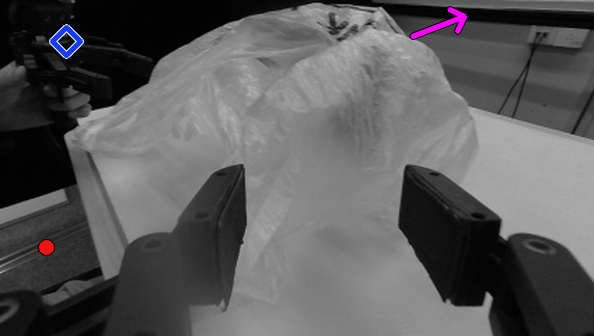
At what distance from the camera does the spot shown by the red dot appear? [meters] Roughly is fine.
1.24 metres
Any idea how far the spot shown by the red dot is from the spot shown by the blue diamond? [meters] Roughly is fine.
1.27 metres
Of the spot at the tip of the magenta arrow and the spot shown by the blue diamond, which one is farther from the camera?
the spot at the tip of the magenta arrow
